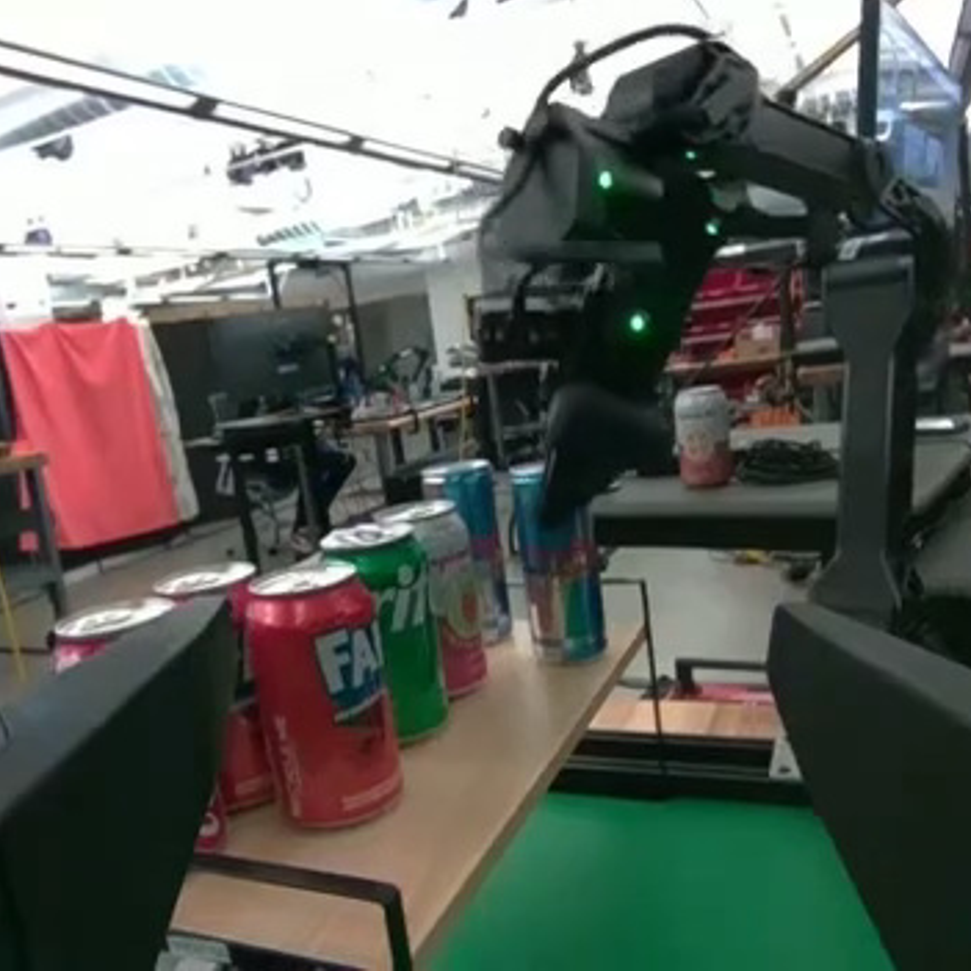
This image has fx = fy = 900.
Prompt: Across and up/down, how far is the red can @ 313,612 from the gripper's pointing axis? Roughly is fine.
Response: left: 6 cm and down: 15 cm

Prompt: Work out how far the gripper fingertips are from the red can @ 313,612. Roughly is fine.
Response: 32 cm

